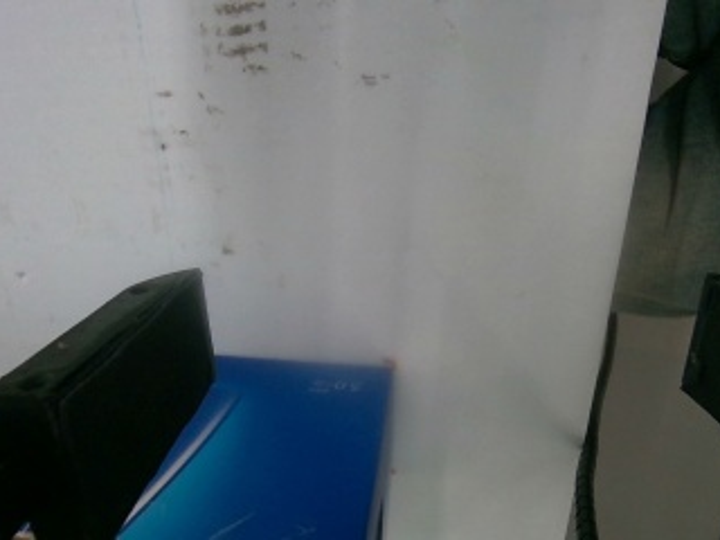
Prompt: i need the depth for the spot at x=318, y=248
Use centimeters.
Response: roughly 32.7 centimetres

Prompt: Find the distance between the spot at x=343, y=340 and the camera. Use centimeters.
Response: roughly 34.7 centimetres

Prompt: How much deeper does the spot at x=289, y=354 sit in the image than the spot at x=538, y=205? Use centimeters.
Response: roughly 5.7 centimetres

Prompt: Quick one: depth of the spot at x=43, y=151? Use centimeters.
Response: roughly 33.1 centimetres

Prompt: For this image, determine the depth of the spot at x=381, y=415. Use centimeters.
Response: roughly 29.7 centimetres

